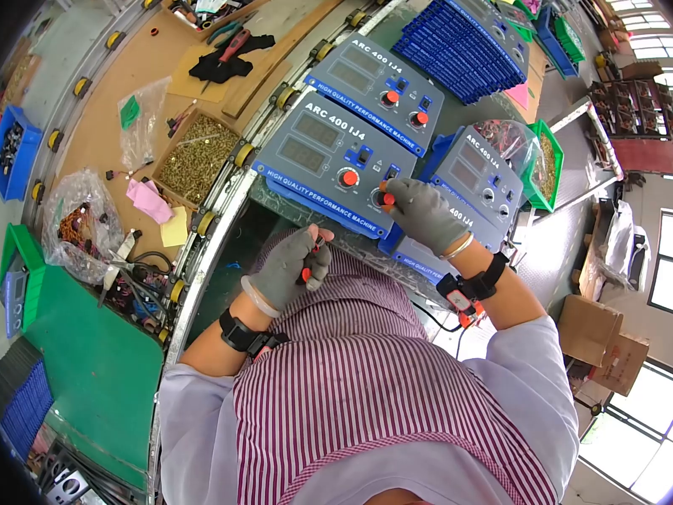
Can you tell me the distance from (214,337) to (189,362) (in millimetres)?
55

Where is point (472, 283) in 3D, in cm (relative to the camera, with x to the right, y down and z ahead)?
(18.0, 4.2, 31.0)

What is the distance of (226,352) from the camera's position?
0.283 meters

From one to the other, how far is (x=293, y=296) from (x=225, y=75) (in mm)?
496

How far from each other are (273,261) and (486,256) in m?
0.271

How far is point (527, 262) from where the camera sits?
1.811m

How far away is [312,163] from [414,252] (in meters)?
0.222

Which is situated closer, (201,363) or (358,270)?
(201,363)

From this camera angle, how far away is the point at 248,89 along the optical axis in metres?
0.439

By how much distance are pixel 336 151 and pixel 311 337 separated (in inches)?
10.36

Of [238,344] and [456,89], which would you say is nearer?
[238,344]

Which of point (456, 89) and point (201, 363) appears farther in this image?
point (456, 89)

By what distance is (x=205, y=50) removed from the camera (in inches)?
15.84

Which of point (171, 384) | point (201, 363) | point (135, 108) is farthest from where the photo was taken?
point (135, 108)

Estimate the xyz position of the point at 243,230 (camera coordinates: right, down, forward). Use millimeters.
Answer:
(-440, -102, 1169)

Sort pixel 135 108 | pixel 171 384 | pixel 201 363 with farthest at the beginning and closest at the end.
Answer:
pixel 135 108 → pixel 201 363 → pixel 171 384

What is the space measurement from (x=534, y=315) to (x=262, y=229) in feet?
3.786

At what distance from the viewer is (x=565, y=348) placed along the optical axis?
92.04 inches

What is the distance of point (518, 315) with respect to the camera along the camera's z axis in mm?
269

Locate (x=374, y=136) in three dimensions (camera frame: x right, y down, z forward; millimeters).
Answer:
(58, -178, 367)

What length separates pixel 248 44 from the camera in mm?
426

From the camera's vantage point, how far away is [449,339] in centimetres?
162.1

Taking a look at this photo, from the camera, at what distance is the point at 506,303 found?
0.912 feet
